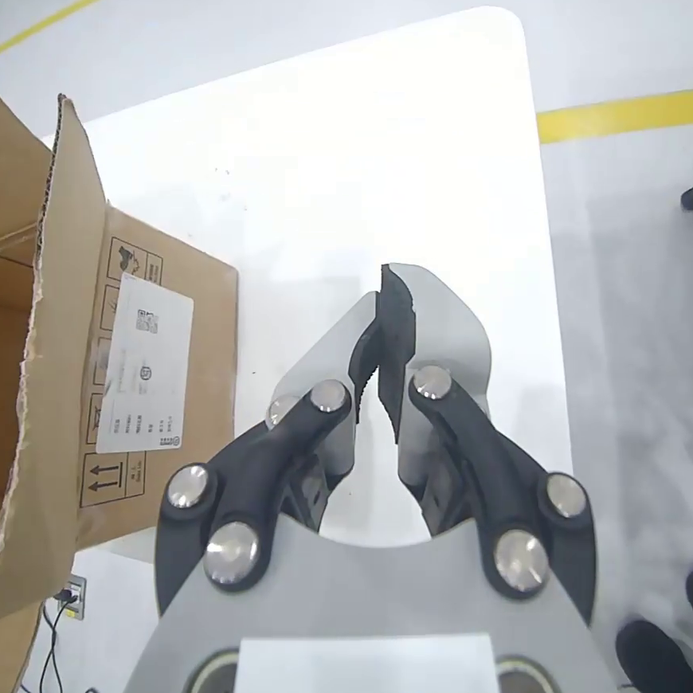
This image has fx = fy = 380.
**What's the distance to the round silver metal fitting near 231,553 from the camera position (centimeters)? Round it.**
6cm

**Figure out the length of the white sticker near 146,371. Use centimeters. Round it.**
13cm

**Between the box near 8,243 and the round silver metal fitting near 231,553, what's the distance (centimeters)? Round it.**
41cm

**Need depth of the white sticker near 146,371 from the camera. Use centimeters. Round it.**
29cm

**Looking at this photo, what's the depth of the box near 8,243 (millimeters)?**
321mm

